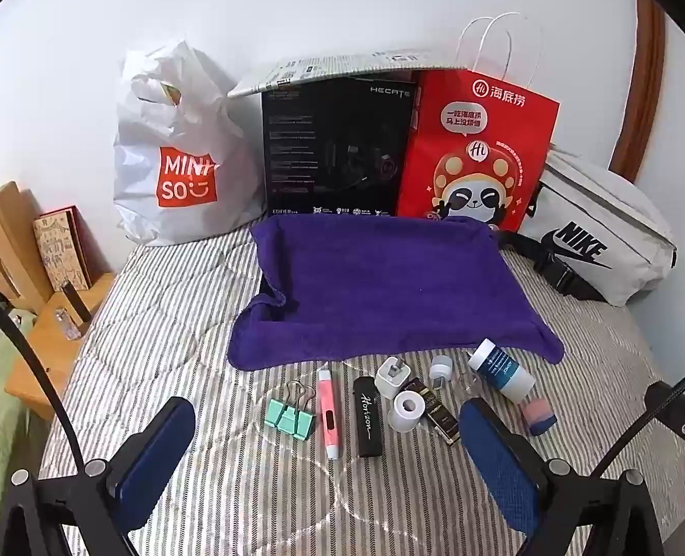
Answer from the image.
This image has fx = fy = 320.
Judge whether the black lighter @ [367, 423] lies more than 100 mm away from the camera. yes
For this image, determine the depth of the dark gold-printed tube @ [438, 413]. 269 mm
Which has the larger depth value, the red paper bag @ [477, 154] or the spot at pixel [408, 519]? the red paper bag @ [477, 154]
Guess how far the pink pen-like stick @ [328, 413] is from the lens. 259 mm
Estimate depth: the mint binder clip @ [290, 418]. 253 mm
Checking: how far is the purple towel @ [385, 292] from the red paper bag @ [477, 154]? 258 mm
